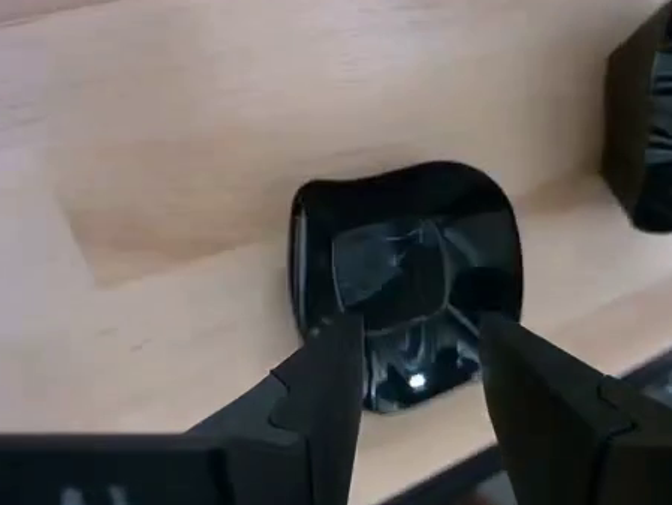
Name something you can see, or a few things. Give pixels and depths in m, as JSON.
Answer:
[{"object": "rounded plate", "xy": [404, 271], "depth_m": 0.150}]

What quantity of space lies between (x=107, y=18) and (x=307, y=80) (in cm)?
5.4

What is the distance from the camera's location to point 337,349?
0.083 meters

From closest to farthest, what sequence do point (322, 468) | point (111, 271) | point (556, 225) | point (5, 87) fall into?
point (322, 468), point (5, 87), point (111, 271), point (556, 225)

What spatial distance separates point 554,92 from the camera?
181 mm

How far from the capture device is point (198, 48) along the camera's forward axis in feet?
0.446

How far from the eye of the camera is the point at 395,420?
0.686ft

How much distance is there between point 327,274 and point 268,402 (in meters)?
0.080

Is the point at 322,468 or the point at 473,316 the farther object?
the point at 473,316

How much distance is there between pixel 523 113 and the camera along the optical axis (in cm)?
17.9

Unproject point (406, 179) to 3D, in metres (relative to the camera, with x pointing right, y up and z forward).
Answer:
(0.022, 0.023, 0.150)

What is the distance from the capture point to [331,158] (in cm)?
15.9

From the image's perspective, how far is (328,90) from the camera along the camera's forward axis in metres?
0.151

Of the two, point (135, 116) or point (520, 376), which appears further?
point (135, 116)

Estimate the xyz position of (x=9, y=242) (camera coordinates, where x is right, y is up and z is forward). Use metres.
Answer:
(-0.086, 0.003, 0.136)

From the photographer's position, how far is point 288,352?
0.178 m

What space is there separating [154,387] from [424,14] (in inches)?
5.89

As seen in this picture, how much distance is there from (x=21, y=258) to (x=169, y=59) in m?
0.067
